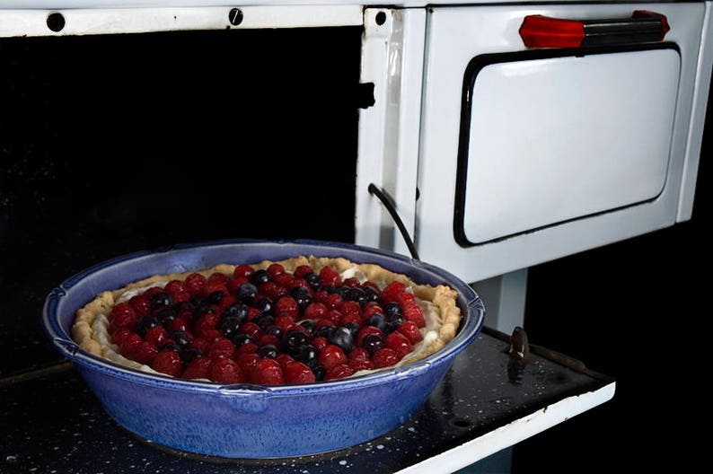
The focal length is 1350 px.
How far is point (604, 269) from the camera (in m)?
1.38
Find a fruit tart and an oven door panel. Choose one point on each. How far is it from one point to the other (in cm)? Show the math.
Fruit tart: pixel (271, 322), depth ≈ 86.2 cm
Oven door panel: pixel (560, 137), depth ≈ 107.6 cm
Gap in the image plane ≈ 25.4 cm
Depth gap = 107.6 − 86.2 = 21.4 cm
Straight-line distance = √(gap in the image plane² + depth gap²) = √(25.4² + 21.4²) = 33.2 cm
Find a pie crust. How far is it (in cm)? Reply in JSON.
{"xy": [376, 274], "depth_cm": 94.7}
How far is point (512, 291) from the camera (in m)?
1.25
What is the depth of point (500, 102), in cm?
101.0
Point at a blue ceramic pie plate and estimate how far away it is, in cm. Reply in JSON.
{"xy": [254, 405], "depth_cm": 76.5}
